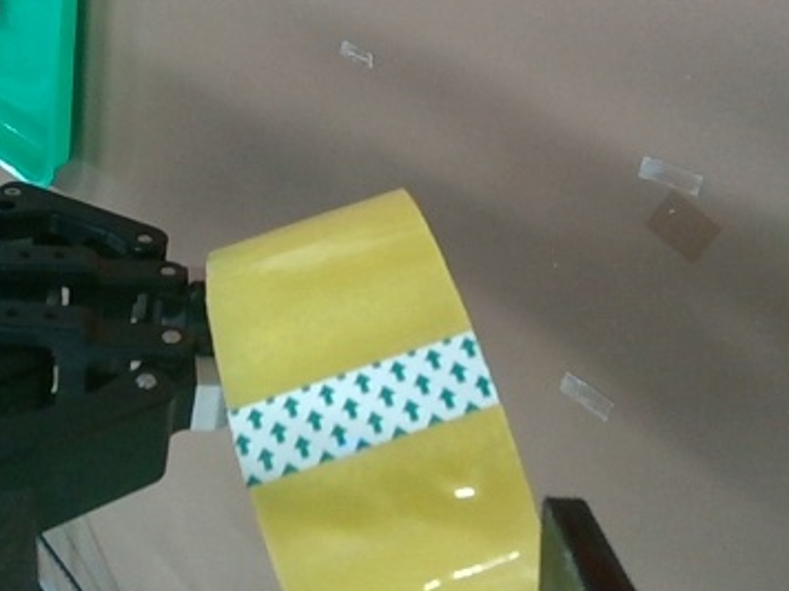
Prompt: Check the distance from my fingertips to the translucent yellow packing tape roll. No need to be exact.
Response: 4cm

